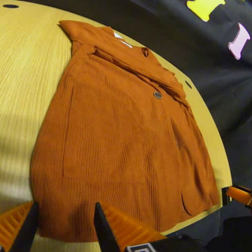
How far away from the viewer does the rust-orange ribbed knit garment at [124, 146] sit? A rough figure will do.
8 inches.

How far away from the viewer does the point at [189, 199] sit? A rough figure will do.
10 inches.

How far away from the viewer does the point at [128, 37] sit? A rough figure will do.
25 inches.

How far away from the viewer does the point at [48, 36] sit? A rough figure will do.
10 inches.

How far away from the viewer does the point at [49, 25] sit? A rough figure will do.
12 inches.

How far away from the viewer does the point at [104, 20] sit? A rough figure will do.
21 inches.

